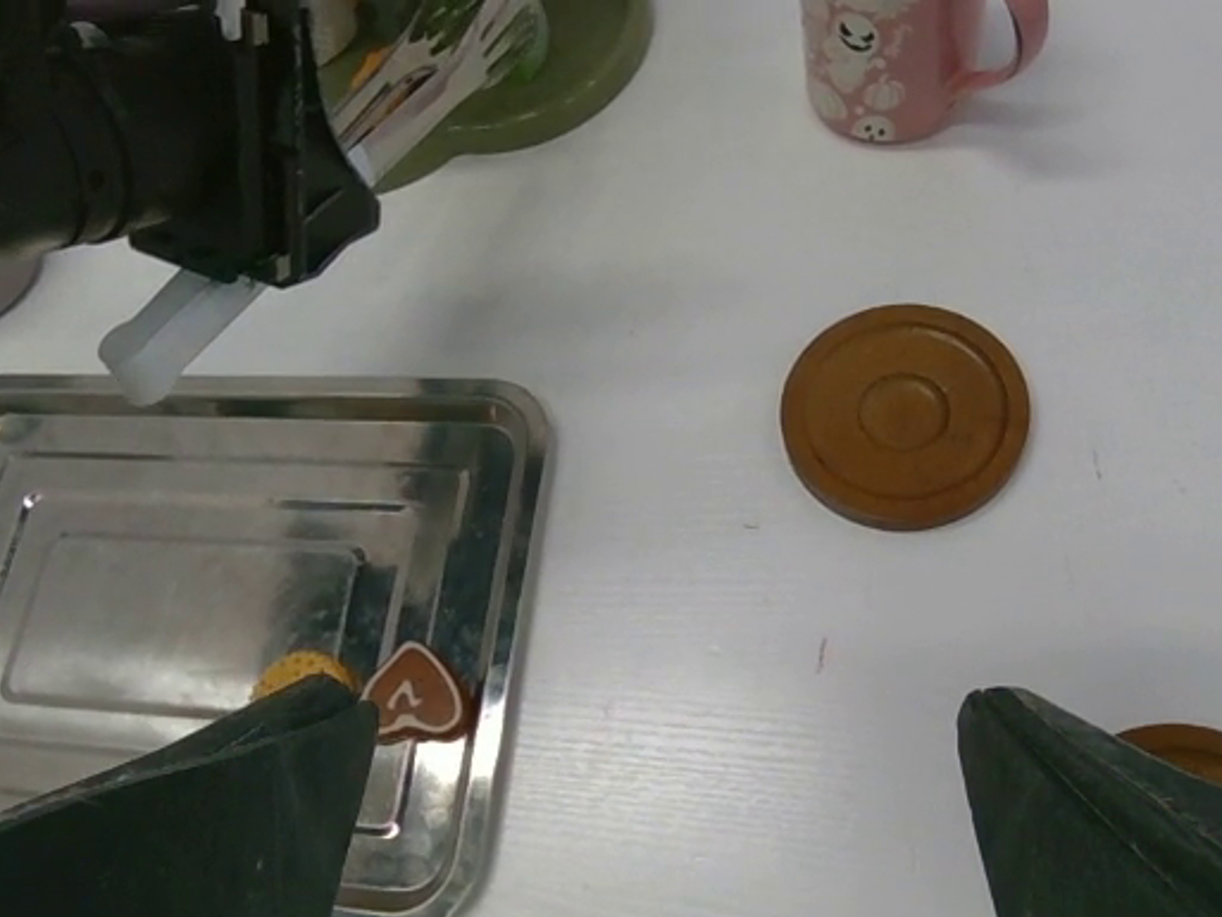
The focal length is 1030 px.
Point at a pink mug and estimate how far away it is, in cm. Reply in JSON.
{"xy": [892, 48], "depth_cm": 45.8}
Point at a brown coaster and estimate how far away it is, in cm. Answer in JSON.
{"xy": [906, 394], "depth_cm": 46.2}
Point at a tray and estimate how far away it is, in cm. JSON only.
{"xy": [134, 549], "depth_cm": 51.0}
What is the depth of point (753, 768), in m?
0.425
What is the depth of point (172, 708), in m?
0.476
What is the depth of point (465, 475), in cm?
49.2
